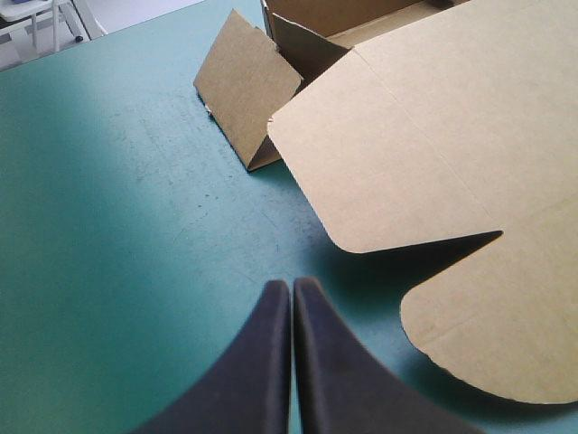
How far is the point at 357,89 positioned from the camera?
1.024 feet

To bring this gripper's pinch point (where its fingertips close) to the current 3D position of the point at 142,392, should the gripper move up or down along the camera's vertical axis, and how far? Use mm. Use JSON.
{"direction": "down", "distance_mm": 86}

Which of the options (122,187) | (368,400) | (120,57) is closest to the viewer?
(368,400)

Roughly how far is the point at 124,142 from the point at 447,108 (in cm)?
30.8

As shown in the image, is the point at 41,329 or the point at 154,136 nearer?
the point at 41,329

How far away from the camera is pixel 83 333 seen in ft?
0.986

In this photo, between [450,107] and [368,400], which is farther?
[450,107]

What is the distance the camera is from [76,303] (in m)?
0.317

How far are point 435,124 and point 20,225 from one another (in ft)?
1.109

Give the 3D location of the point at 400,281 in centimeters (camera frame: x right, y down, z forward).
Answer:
(7.9, 6.0, 30.8)

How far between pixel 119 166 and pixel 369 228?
0.266 metres

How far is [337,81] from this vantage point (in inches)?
12.62

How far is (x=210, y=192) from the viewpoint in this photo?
1.262ft

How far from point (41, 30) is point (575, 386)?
3292 mm

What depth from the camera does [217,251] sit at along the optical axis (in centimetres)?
33.8

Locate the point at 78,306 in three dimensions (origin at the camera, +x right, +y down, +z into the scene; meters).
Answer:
(-0.145, 0.078, 0.315)

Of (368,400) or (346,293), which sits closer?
(368,400)

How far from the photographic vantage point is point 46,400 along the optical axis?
0.888 feet

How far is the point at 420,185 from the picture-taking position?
262 millimetres

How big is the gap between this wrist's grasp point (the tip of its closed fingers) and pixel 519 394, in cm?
14.7

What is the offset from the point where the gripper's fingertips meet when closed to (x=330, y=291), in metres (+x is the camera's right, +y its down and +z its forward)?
(0.029, 0.035, 0.186)

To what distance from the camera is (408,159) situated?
27.3cm

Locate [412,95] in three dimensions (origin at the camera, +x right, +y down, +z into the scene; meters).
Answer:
(0.084, -0.066, 0.298)

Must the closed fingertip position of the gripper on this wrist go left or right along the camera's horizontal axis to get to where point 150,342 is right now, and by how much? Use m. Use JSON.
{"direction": "left", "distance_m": 0.089}

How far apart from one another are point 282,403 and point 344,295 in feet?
0.787

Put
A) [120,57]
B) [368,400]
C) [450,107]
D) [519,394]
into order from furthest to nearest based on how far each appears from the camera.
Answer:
[120,57]
[450,107]
[519,394]
[368,400]

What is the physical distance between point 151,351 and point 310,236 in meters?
0.136
